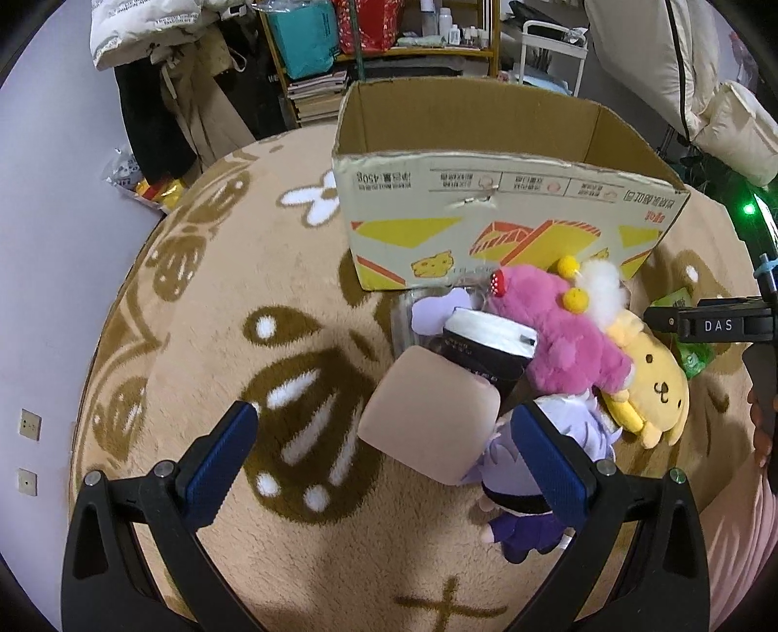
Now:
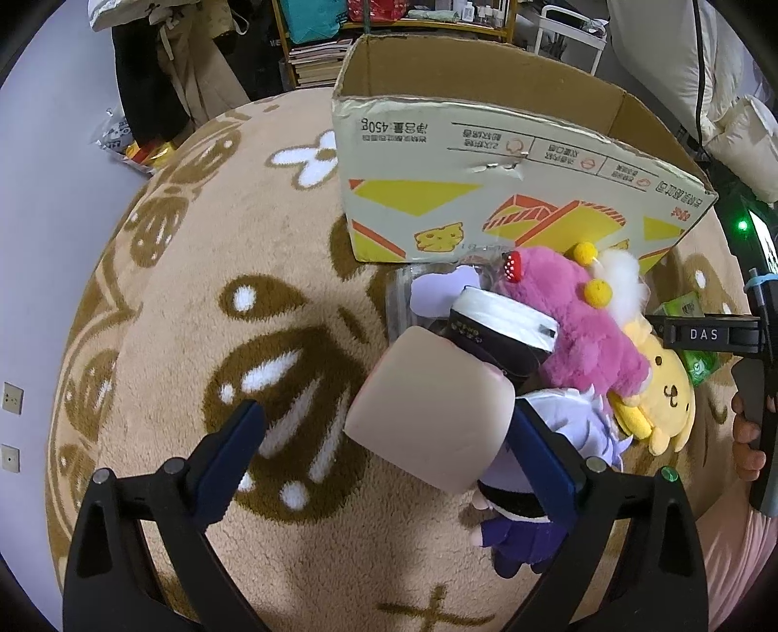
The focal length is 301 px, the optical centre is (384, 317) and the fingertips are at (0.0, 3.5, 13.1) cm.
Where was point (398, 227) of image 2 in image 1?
[396, 259]
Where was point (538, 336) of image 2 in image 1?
[519, 345]
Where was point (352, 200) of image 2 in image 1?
[355, 238]
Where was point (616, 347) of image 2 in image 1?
[594, 346]
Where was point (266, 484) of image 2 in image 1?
[290, 489]
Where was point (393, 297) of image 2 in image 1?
[397, 320]
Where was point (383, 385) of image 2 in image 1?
[387, 395]
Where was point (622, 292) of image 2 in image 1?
[602, 297]
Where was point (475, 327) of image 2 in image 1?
[464, 342]
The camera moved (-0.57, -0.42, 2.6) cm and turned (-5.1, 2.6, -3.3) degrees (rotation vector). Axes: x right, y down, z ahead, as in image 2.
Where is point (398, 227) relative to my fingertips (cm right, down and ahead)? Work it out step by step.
Match in image 1: (396, 259)
Lens distortion: small
Corrected for the turn = (396, 259) rotated by (5.1, -2.6, 3.3) degrees = (387, 231)
Parallax in x = 387 − 398 = -11 px
Pixels from centre = 387 − 384 = 3 px
Depth = (focal length × move right − pixels from centre × move ahead) / parallax = (301 × (-0.57) − 3 × 2.6) / (-11) = (-171.57 − 7.8) / (-11) = -179.37 / (-11) = 16.3 cm
Right of the camera ≈ 0.8 cm
Down from the camera ≈ -5.1 cm
Offset = (right, down, depth) − fingertips = (0.8, -5.1, 16.3) − (0.0, 3.5, 13.1) = (0.8, -8.6, 3.2) cm
Would closing now pinch that exact spot? no
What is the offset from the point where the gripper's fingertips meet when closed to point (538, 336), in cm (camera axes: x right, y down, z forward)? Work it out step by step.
Match in image 1: (519, 345)
Lens distortion: too large to triangulate
Depth by eye ≈ 11.7 cm
Right of the camera ≈ 6.6 cm
Down from the camera ≈ 0.8 cm
Offset = (right, down, depth) − fingertips = (6.6, 0.8, 11.7) − (0.0, 3.5, 13.1) = (6.6, -2.7, -1.4) cm
Would closing now pinch that exact spot? no
